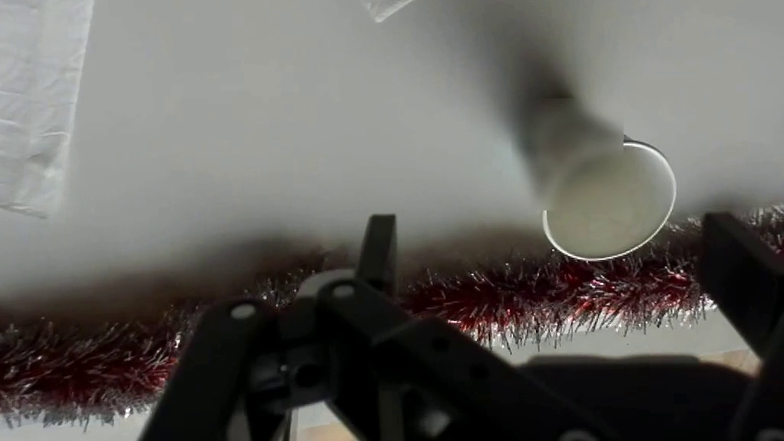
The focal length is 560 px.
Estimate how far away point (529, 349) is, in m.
0.516
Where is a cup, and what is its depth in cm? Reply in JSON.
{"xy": [603, 173], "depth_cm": 36.1}
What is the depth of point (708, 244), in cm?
15.6
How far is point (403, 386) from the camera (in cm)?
9.2
